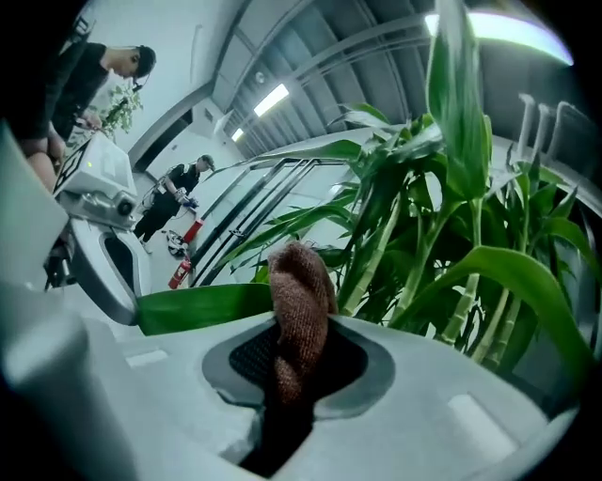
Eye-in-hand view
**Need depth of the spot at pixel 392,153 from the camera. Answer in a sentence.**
Relative to the camera, the spot at pixel 392,153 sits at a depth of 11.4 cm.

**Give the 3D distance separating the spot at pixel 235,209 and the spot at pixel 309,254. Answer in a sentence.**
A straight line from the spot at pixel 235,209 to the spot at pixel 309,254 would be 241.2 cm long.

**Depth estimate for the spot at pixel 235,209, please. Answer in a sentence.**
The spot at pixel 235,209 is at a depth of 217.7 cm.

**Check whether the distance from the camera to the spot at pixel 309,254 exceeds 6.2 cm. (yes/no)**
yes

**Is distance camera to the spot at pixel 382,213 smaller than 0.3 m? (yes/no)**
yes

